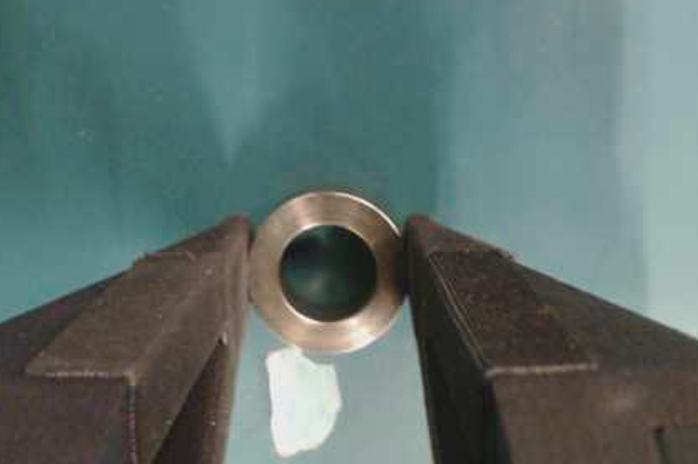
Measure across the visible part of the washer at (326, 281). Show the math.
Actual span ≈ 2.6 cm
Edge pixels: (326, 192), (326, 353)
Span in the image = 353 - 192 = 161 px
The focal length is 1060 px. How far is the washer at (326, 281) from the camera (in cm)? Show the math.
Depth = focal length × actual span / span in the image = 1060 × 2.6 / 161 = 17.1 cm
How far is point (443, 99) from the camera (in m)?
0.17
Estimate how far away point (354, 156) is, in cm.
16.7
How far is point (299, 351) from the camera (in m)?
0.17
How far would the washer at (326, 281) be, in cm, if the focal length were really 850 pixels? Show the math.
Depth = focal length × actual span / span in the image = 850 × 2.6 / 161 = 13.7 cm
